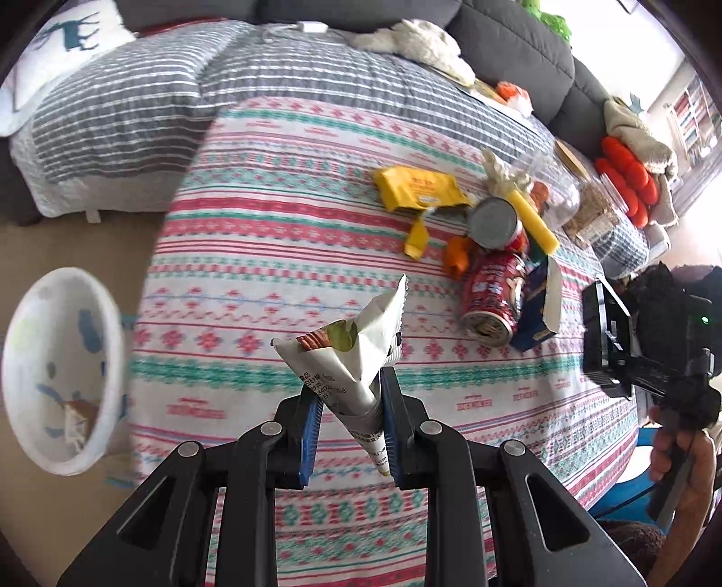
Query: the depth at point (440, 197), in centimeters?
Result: 29.0
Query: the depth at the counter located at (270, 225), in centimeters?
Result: 22.1
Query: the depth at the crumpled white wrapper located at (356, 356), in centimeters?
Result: 9.0
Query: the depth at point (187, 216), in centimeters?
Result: 20.4
